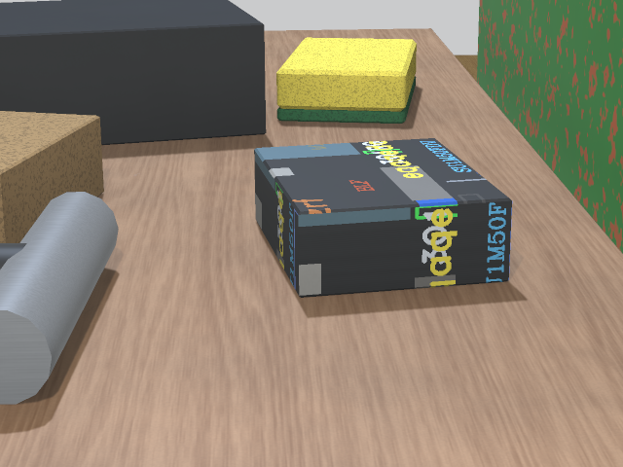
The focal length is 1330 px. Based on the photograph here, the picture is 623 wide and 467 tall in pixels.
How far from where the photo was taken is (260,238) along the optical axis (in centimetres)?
48.2

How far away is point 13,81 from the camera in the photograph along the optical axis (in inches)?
23.49

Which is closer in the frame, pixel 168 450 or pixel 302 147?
pixel 168 450

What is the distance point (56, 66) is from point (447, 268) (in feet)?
0.81

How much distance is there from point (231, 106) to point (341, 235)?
8.68 inches

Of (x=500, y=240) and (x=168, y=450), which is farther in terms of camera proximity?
(x=500, y=240)

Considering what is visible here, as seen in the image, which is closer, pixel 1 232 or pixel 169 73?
pixel 1 232

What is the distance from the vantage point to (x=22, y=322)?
342 mm

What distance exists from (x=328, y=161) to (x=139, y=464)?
183mm

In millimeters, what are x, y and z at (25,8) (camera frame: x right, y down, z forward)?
(-143, -113, 669)

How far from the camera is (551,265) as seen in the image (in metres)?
0.45

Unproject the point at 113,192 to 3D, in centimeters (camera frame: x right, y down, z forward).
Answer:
(-8.0, -1.7, 54.1)

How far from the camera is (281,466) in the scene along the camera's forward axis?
1.035 feet

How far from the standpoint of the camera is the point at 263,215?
483 millimetres

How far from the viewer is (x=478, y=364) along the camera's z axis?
37.2 centimetres

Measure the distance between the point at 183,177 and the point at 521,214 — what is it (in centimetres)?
14.5

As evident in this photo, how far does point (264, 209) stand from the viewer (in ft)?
1.57
